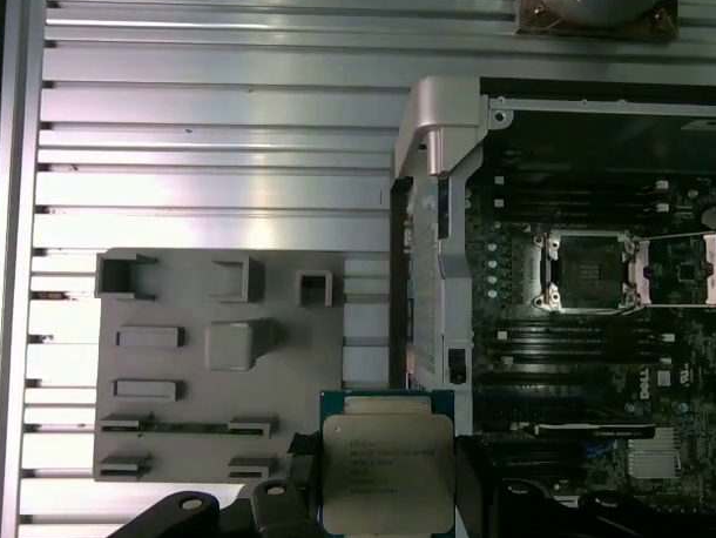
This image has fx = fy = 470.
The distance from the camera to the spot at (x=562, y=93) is 0.273 m.
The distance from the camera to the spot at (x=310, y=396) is 0.416 m.
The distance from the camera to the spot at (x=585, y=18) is 0.440 m.
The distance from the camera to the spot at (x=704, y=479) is 0.406 m.
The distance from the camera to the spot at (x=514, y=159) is 0.394 m.
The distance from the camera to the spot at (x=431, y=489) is 0.143 m.
